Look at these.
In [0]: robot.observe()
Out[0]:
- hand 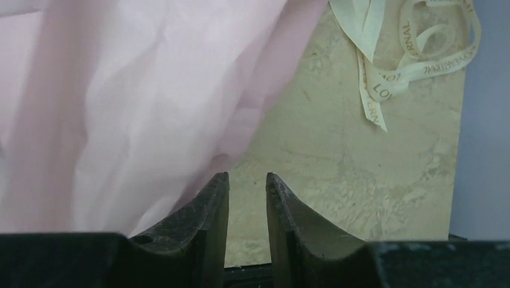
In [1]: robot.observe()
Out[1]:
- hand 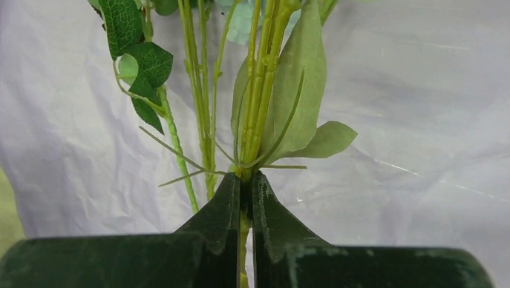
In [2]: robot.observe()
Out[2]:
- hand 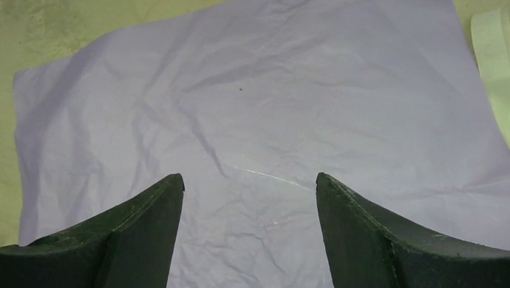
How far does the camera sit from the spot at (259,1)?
14.9 inches
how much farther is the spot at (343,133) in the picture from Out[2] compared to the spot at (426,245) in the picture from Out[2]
10.5 inches
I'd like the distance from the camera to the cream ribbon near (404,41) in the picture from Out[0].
16.5 inches
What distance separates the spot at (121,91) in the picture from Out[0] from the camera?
5.5 inches
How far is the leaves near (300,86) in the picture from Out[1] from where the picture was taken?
4.7 inches
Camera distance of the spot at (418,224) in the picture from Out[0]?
18.2 inches
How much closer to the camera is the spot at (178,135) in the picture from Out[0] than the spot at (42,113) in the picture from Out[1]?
5.9 inches
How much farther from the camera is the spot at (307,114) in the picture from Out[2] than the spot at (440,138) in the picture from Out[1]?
5.4 inches
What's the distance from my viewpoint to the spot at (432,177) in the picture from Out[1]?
8.4 inches
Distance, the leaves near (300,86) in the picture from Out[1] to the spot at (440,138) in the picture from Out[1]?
5.5 inches
